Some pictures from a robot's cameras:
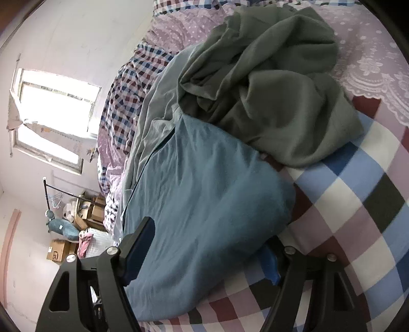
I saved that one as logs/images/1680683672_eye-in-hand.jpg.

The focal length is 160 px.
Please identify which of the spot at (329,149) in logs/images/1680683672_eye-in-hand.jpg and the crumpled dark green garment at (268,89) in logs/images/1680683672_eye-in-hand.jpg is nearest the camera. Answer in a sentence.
For the spot at (329,149) in logs/images/1680683672_eye-in-hand.jpg versus the crumpled dark green garment at (268,89) in logs/images/1680683672_eye-in-hand.jpg, closer to the camera is the spot at (329,149) in logs/images/1680683672_eye-in-hand.jpg.

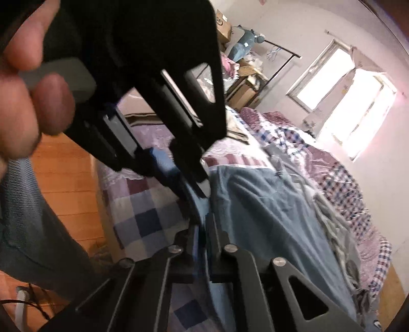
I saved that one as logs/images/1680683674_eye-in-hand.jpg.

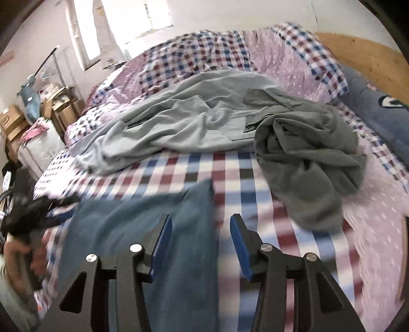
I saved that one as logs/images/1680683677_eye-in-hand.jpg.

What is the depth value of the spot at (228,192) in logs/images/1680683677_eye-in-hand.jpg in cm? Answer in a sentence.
The spot at (228,192) in logs/images/1680683677_eye-in-hand.jpg has a depth from the camera of 25.3 cm.

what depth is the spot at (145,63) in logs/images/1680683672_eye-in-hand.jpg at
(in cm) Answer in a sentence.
The estimated depth of the spot at (145,63) in logs/images/1680683672_eye-in-hand.jpg from the camera is 58.3 cm.

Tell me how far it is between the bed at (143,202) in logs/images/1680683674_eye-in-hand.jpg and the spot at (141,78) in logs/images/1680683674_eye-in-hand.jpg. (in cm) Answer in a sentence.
The segment joining the bed at (143,202) in logs/images/1680683674_eye-in-hand.jpg and the spot at (141,78) in logs/images/1680683674_eye-in-hand.jpg has a length of 10.8 cm.

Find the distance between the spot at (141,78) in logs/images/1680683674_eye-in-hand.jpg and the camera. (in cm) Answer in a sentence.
The depth of the spot at (141,78) in logs/images/1680683674_eye-in-hand.jpg is 6.4 cm.

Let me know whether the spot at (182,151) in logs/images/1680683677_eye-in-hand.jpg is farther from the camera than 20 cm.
yep

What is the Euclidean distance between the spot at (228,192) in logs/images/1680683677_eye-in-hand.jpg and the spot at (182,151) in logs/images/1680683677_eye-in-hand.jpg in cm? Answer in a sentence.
The distance from the spot at (228,192) in logs/images/1680683677_eye-in-hand.jpg to the spot at (182,151) in logs/images/1680683677_eye-in-hand.jpg is 14.5 cm.

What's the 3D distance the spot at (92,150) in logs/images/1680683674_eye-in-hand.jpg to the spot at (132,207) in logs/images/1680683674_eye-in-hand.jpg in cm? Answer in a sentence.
The actual distance between the spot at (92,150) in logs/images/1680683674_eye-in-hand.jpg and the spot at (132,207) in logs/images/1680683674_eye-in-hand.jpg is close to 6.4 cm.

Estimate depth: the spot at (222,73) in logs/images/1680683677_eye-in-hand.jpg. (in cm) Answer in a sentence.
Seen from the camera, the spot at (222,73) in logs/images/1680683677_eye-in-hand.jpg lies at a depth of 50.5 cm.

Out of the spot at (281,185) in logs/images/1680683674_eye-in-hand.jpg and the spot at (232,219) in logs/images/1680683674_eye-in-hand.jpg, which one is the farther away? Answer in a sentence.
Of the two, the spot at (281,185) in logs/images/1680683674_eye-in-hand.jpg and the spot at (232,219) in logs/images/1680683674_eye-in-hand.jpg, the farther is the spot at (281,185) in logs/images/1680683674_eye-in-hand.jpg.

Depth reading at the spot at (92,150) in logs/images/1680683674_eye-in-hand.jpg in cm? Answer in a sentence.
Along the camera's viewing axis, the spot at (92,150) in logs/images/1680683674_eye-in-hand.jpg is 9.2 cm out.

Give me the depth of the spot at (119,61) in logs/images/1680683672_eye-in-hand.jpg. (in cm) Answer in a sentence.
The z-distance from the camera to the spot at (119,61) in logs/images/1680683672_eye-in-hand.jpg is 81.2 cm.

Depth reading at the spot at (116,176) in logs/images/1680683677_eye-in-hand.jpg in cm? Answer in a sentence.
The distance from the camera to the spot at (116,176) in logs/images/1680683677_eye-in-hand.jpg comes out to 34.9 cm.

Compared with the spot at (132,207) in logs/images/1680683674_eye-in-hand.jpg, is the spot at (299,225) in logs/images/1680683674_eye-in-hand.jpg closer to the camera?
nope

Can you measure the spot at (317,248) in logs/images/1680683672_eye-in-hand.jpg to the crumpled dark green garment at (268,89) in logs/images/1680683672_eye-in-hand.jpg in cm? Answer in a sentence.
Measured in 3D, the distance from the spot at (317,248) in logs/images/1680683672_eye-in-hand.jpg to the crumpled dark green garment at (268,89) in logs/images/1680683672_eye-in-hand.jpg is 12.3 cm.

